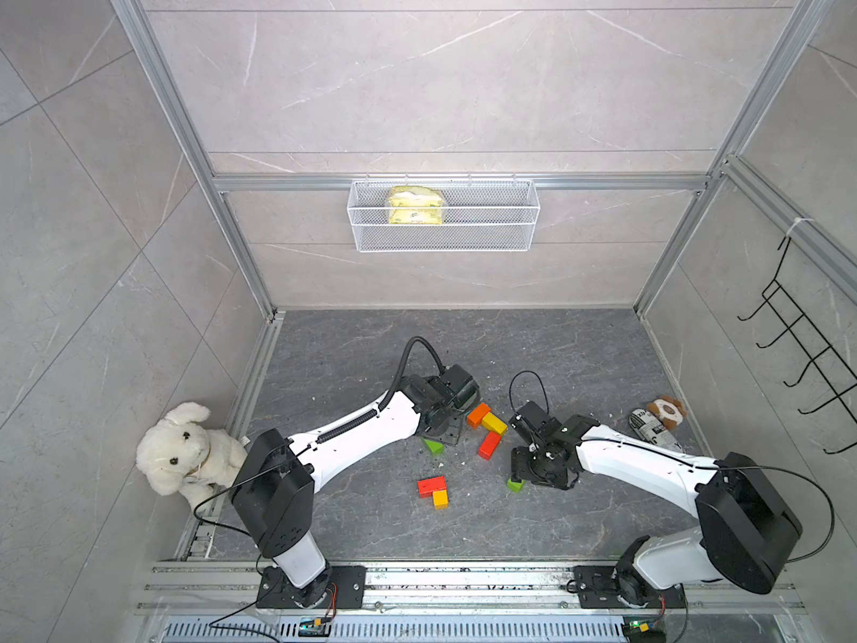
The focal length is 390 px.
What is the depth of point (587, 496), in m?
0.87
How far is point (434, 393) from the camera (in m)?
0.61
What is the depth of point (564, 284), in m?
1.21
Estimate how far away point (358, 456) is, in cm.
51.4
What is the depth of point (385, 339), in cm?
115.5
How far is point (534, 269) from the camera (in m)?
1.16
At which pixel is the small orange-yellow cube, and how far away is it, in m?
(441, 499), 0.836 m
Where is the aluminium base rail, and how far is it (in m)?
(193, 602), 0.736 m
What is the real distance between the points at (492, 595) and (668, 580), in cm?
31.3
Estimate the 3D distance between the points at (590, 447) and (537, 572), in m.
0.36
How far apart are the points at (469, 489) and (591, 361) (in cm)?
51.4
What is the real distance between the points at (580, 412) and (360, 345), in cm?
63.0
